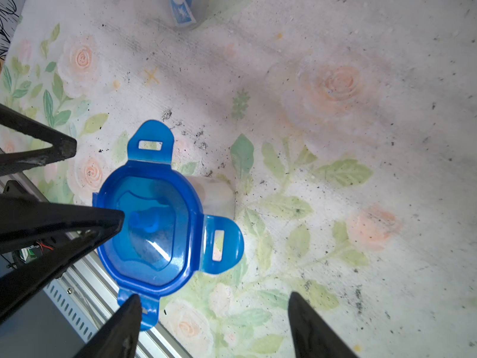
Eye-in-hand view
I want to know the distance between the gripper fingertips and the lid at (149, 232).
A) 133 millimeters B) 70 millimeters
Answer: B
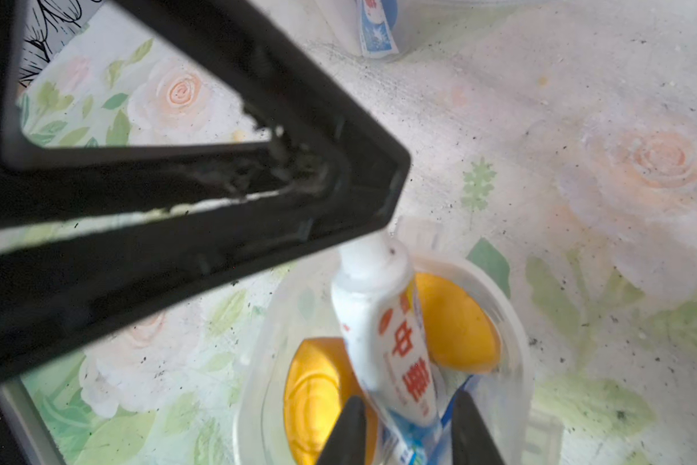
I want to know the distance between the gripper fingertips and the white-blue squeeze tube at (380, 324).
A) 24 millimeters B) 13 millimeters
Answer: A
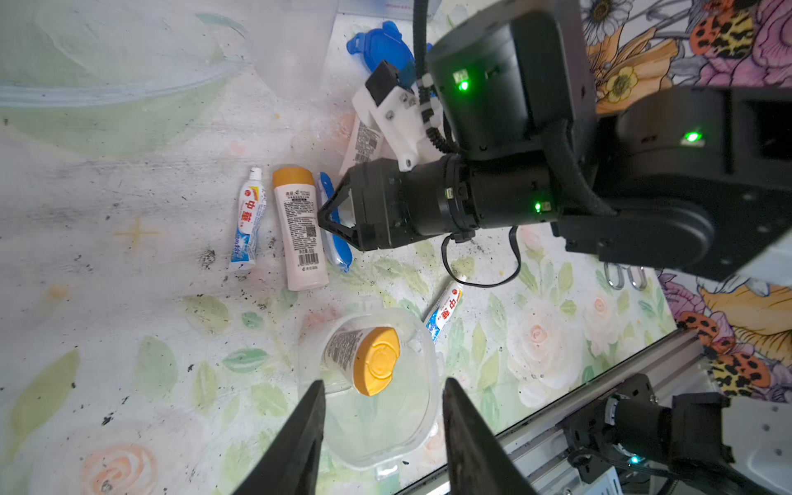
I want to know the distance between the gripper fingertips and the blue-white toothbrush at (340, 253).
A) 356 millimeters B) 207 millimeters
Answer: B
